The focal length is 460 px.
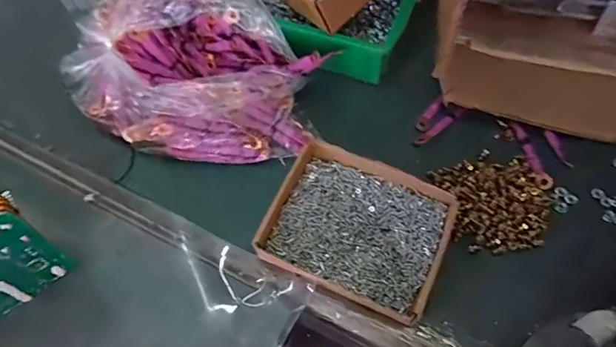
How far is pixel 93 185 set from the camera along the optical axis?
552 millimetres

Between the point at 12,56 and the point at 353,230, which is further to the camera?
the point at 12,56

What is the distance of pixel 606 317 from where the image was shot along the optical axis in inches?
13.35

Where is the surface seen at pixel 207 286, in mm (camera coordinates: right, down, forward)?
(-106, 119, 487)

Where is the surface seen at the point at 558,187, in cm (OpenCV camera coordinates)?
(27.8, 1.6, 51.4)

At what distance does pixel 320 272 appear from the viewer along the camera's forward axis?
0.46 m

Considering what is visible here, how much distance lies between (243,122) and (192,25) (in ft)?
0.55

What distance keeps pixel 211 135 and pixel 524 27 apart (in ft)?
1.48

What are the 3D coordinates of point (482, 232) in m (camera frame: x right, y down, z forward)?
(0.182, 0.061, 0.482)

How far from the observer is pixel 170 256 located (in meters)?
0.50

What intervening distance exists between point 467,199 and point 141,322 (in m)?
0.36

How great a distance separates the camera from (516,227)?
1.598 feet

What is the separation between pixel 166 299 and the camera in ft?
1.56

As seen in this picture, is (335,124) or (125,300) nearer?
(125,300)

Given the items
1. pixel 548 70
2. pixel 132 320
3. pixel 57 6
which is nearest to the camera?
pixel 132 320

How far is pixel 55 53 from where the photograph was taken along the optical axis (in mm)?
646

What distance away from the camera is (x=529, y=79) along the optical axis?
0.61 meters

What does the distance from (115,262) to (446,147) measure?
0.42 metres

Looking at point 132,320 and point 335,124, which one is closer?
point 132,320

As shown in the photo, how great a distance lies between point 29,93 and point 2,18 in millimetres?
166

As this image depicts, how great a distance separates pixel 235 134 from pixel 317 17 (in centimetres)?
17.0

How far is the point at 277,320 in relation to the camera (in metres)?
0.45

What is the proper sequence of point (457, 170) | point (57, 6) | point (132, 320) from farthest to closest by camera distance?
point (57, 6)
point (457, 170)
point (132, 320)
